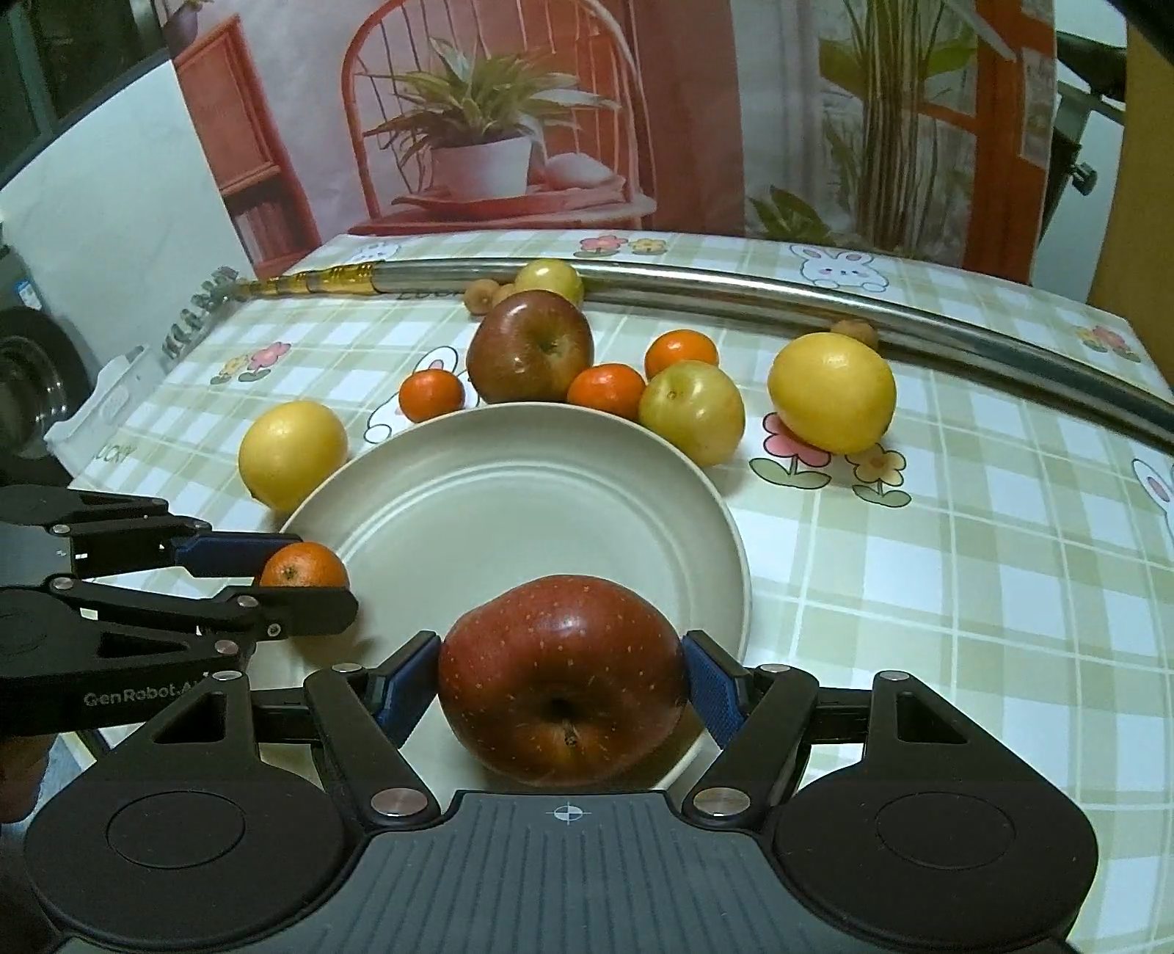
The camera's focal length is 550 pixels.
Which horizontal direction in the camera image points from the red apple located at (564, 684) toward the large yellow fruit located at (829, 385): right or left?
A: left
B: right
B
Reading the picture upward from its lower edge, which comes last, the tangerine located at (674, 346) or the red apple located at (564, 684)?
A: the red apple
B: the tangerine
B
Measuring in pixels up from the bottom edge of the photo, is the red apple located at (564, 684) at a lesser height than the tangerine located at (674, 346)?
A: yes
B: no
A
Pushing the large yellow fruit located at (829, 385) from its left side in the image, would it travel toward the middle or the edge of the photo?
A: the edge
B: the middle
A
